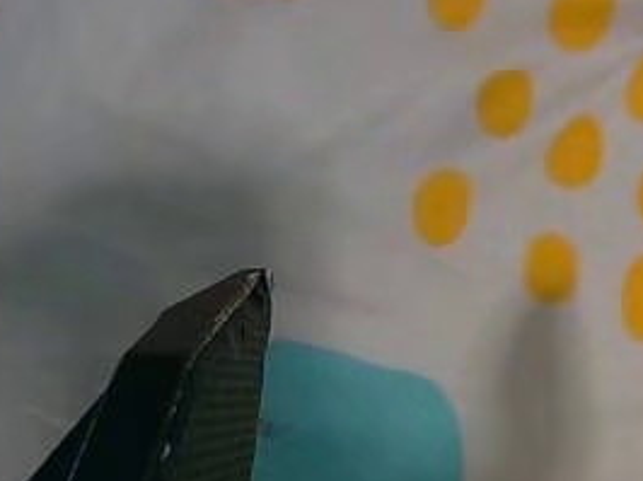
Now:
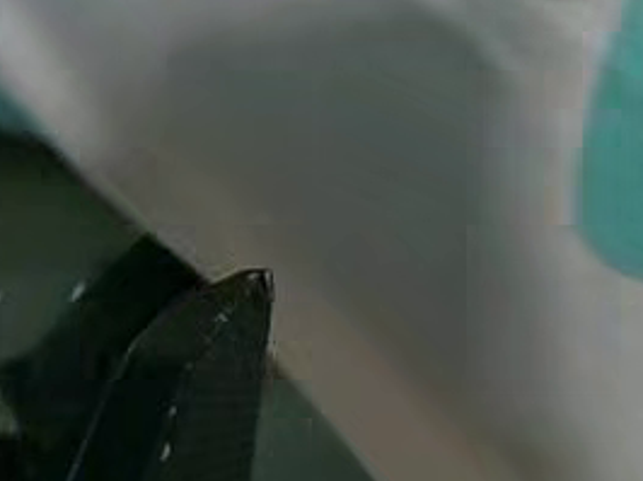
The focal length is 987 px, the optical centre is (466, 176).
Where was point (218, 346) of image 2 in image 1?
on the gripper
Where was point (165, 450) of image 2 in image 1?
on the gripper
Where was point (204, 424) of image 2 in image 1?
on the gripper
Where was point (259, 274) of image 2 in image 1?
on the gripper
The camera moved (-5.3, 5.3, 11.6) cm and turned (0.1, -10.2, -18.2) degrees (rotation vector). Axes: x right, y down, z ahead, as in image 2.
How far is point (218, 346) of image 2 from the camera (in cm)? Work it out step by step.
Same point in image 1: it moves with the camera, so can't triangulate
Depth by eye: about 9.2 cm
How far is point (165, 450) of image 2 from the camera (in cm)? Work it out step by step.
Same point in image 1: it moves with the camera, so can't triangulate
Depth by eye: about 7.6 cm
